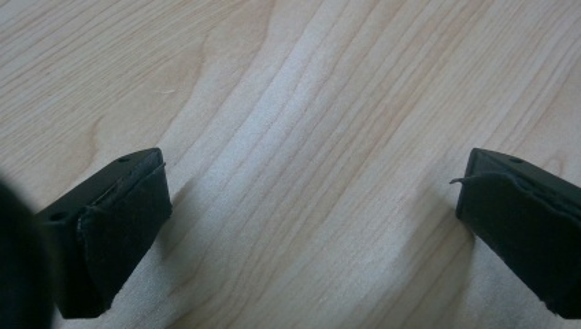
**camera distance: the point at (110, 213) less than the point at (395, 128)?
(A) No (B) Yes**
(B) Yes

**camera distance: the point at (25, 50) less than the point at (51, 192)?
(A) No (B) Yes**
(A) No

**camera distance: the point at (499, 236) less than the point at (337, 228)?
(A) Yes (B) No**
(A) Yes

**Could you estimate how far the point at (274, 162) is from the camera?
(A) 2.1 inches (B) 7.9 inches (C) 4.1 inches**
(C) 4.1 inches

